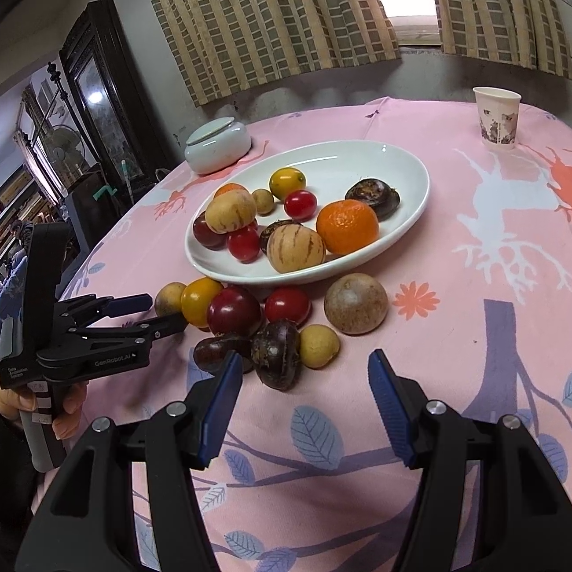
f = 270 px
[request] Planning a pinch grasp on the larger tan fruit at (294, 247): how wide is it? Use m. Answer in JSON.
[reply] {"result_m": 0.039}
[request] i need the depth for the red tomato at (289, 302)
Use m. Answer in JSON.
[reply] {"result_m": 0.181}
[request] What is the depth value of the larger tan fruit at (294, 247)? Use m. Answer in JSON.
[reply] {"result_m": 0.173}
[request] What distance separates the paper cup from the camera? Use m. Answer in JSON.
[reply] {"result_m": 0.219}
